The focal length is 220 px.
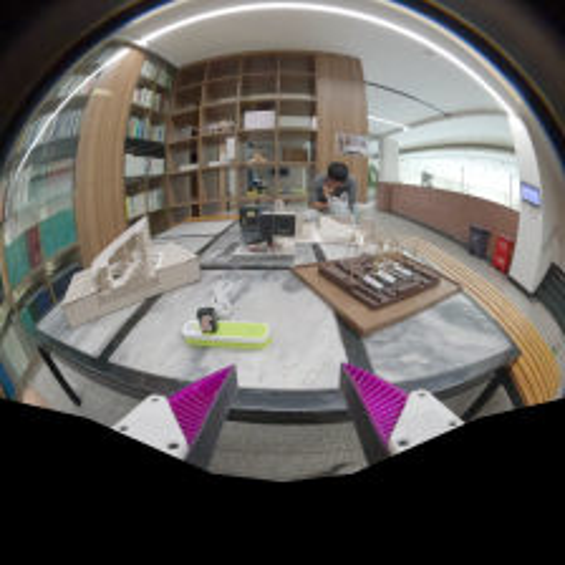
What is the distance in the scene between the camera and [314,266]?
0.871m

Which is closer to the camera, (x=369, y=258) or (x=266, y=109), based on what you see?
(x=369, y=258)

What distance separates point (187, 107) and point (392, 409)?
155.94 inches

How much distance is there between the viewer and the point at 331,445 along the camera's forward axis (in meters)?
0.690

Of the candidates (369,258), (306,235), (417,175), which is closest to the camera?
(369,258)

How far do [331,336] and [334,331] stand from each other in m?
0.022

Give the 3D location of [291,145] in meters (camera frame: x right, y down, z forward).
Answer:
(0.152, -2.473, 3.435)

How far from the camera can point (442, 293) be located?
2.150 ft

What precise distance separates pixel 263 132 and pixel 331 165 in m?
1.410

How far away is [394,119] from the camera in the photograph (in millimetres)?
4587

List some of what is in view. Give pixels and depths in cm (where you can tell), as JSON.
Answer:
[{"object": "wooden board", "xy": [361, 316], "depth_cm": 55.5}, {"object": "grey table", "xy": [303, 349], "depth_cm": 45.6}, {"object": "red bin", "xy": [505, 250]}, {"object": "white model", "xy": [119, 261], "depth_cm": 63.8}]

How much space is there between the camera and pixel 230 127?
8.187ft

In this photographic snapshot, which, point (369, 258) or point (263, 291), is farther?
point (369, 258)

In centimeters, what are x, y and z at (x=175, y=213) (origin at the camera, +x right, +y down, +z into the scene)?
(-175.0, -112.1, 316.6)

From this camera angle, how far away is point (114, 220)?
1687 millimetres

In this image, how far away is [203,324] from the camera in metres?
0.442

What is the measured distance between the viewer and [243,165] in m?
2.726

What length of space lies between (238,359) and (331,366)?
0.619 ft
